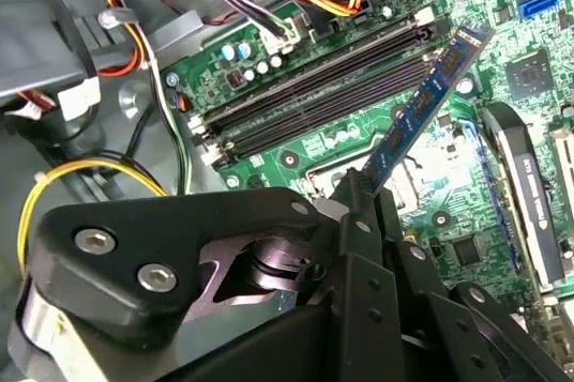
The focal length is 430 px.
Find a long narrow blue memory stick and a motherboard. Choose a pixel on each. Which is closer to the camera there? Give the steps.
Long narrow blue memory stick: pixel (467, 43), depth ~ 14.4 cm
Motherboard: pixel (291, 111), depth ~ 25.2 cm
Compare the depths: 14.4 < 25.2
Closer to the camera: long narrow blue memory stick
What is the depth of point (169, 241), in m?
0.083
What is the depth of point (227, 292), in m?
0.106
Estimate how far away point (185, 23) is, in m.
0.245
